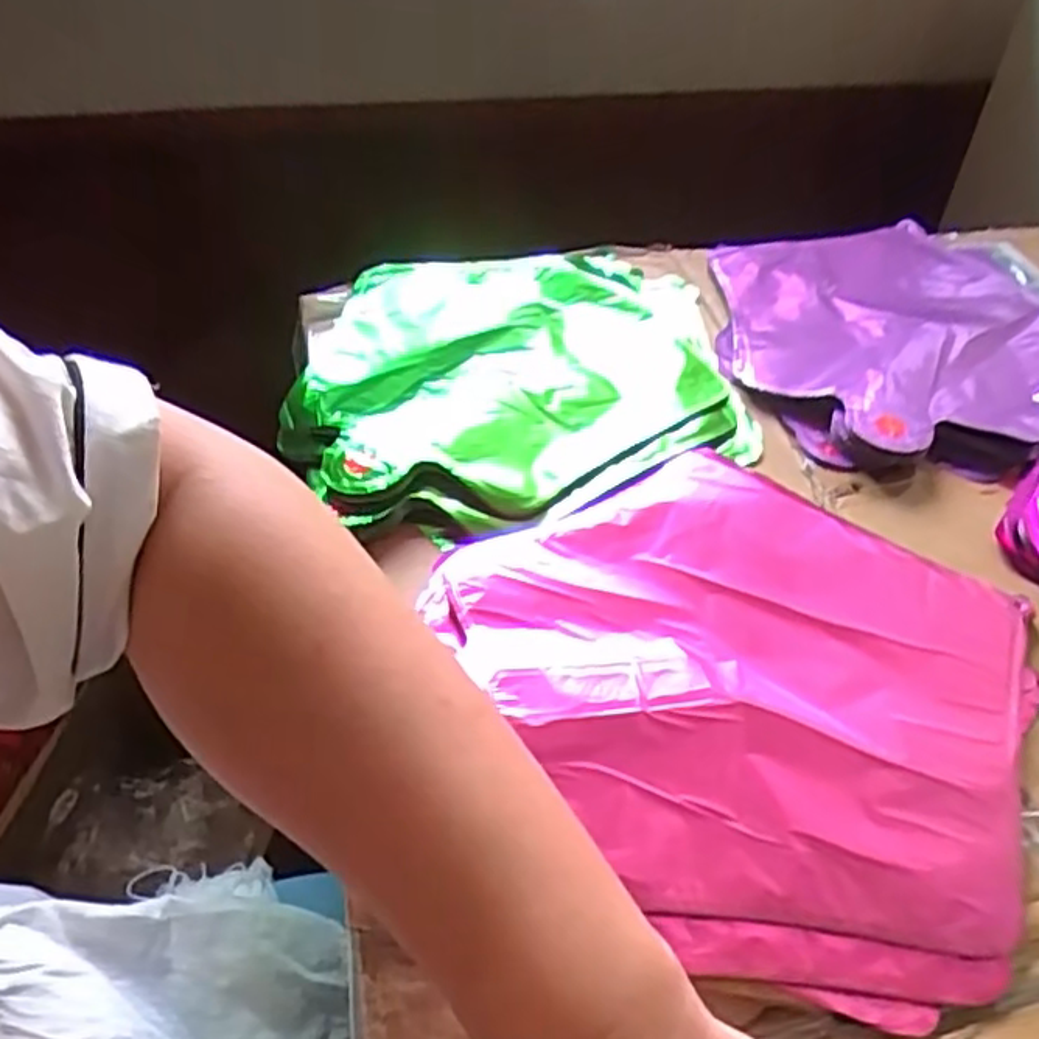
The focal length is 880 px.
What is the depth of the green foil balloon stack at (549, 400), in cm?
51.0
